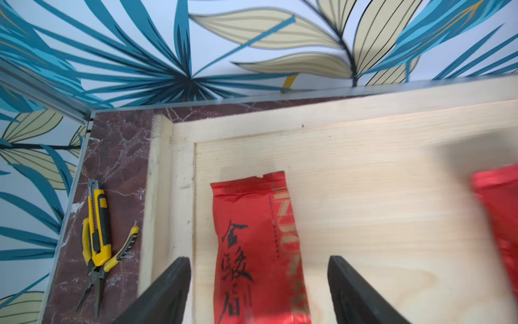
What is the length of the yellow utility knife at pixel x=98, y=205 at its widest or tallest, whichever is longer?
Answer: 0.157 m
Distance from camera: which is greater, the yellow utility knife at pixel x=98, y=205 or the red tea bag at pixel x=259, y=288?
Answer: The yellow utility knife
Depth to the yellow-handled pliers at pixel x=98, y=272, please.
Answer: 0.328 m
